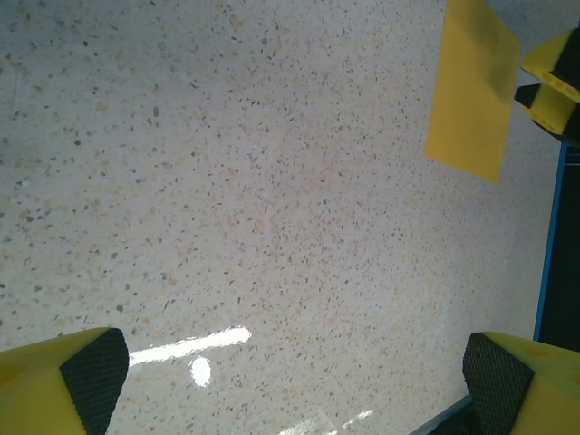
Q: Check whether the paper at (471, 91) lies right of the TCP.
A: yes
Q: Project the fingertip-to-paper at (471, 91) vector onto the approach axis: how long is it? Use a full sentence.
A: The approach-axis offset between the TCP and the paper at (471, 91) is 14in.
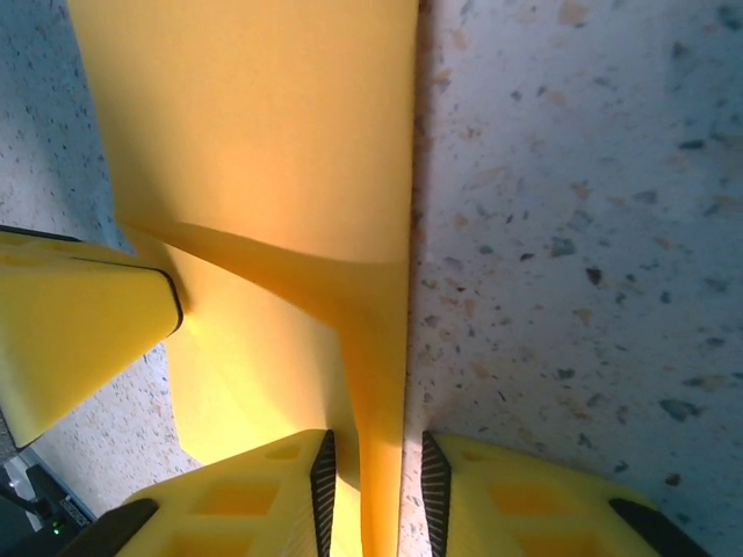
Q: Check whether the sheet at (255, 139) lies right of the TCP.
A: no
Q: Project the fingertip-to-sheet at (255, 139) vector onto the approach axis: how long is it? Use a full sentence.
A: The approach-axis offset between the TCP and the sheet at (255, 139) is 1in.
